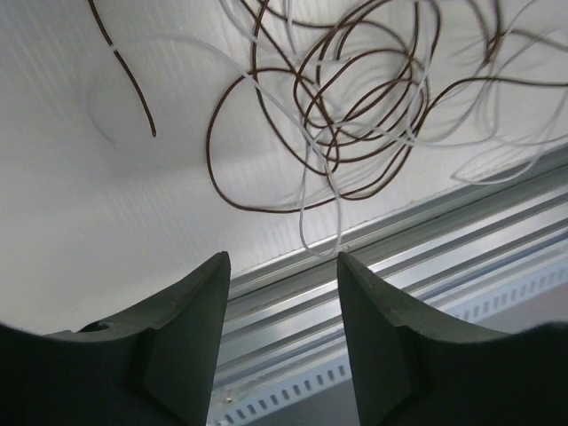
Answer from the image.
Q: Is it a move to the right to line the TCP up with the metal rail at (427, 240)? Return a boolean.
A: true
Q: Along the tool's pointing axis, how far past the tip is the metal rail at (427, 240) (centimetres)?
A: about 7.9 cm
